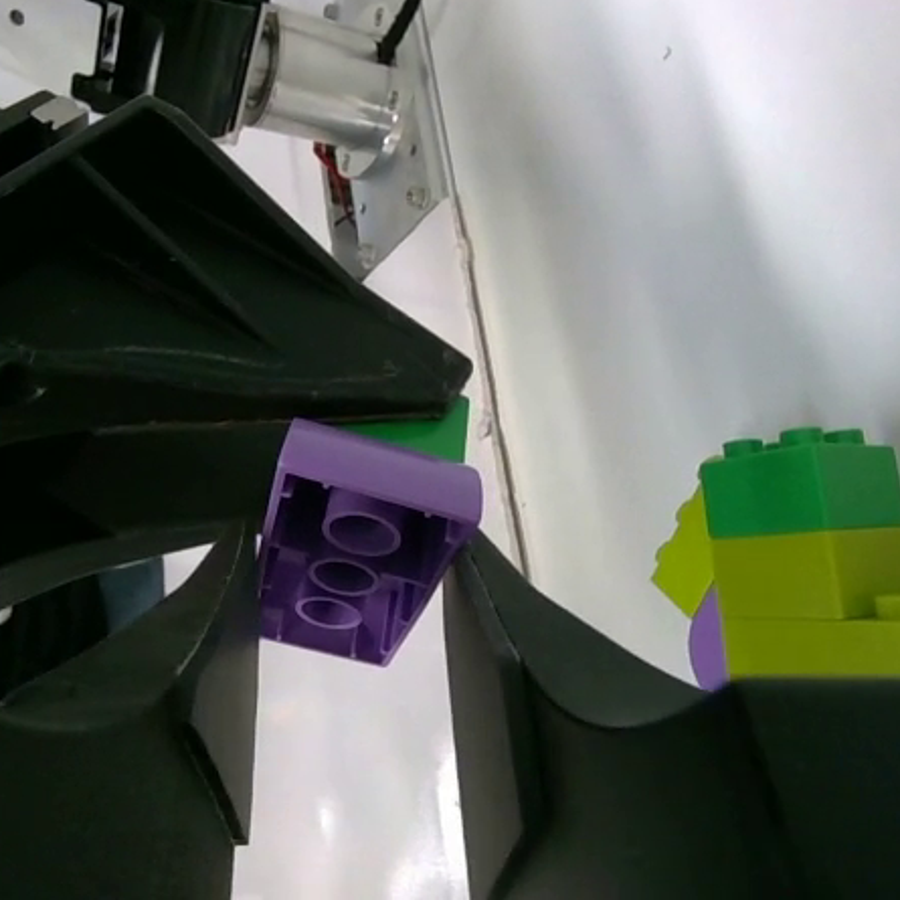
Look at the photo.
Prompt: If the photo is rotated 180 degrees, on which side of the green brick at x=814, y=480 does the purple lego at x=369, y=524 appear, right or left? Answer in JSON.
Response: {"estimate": "right"}

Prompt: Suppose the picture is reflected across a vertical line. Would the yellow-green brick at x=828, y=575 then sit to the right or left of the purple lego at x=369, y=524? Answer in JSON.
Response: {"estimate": "left"}

